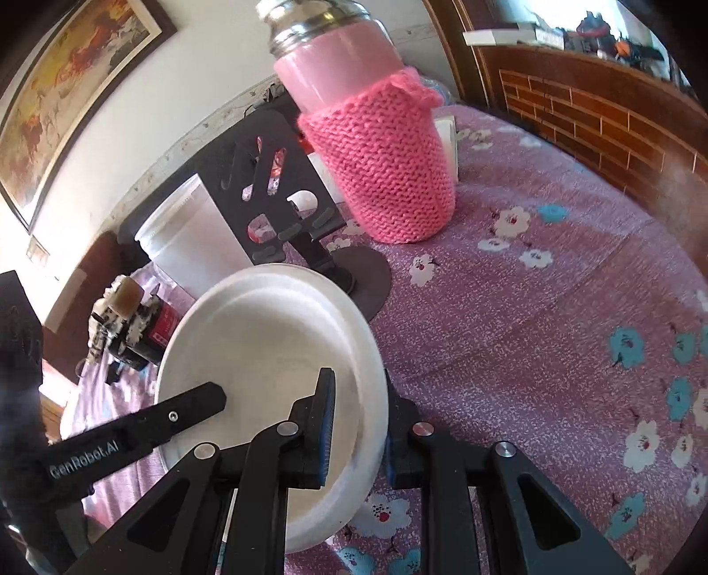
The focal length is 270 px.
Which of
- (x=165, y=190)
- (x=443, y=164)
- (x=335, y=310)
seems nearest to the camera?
(x=335, y=310)

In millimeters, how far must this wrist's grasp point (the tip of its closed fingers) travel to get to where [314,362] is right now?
21

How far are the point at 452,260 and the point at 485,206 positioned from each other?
5.7 cm

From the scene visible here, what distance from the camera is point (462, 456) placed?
0.06 m

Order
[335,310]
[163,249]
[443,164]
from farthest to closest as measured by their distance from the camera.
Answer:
[163,249]
[443,164]
[335,310]

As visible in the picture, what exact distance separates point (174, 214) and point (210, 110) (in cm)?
140.4

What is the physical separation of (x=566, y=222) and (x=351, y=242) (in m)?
0.16

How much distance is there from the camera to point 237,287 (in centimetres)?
13.3

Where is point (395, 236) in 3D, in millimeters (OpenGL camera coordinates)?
(31, 46, -178)

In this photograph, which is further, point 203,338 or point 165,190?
point 165,190

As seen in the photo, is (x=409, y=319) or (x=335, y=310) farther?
(x=409, y=319)

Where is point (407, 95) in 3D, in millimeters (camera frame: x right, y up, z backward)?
(29, 105, -104)

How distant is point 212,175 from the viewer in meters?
0.13

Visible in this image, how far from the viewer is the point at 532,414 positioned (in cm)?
9.1

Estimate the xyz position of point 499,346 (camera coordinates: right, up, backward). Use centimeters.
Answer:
(7.2, -2.0, -11.5)

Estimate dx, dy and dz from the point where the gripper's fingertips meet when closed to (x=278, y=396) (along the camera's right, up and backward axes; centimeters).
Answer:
(-4.0, -1.3, -0.8)

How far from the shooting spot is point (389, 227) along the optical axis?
17.1 cm

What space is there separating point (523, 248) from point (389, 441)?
0.436 ft

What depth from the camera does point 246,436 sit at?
0.436ft

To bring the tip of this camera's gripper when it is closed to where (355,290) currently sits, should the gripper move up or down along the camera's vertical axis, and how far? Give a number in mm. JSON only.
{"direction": "up", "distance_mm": 46}

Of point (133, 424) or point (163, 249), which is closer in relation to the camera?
point (133, 424)

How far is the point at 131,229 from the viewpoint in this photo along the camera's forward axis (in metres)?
1.13

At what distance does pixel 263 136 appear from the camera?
12.1 cm

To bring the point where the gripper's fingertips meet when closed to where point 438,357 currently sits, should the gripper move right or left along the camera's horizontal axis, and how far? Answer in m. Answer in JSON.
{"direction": "right", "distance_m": 0.042}

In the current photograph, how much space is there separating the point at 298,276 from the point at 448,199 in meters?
0.11

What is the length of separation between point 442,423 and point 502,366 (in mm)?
38

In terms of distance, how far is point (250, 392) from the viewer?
5.53 inches
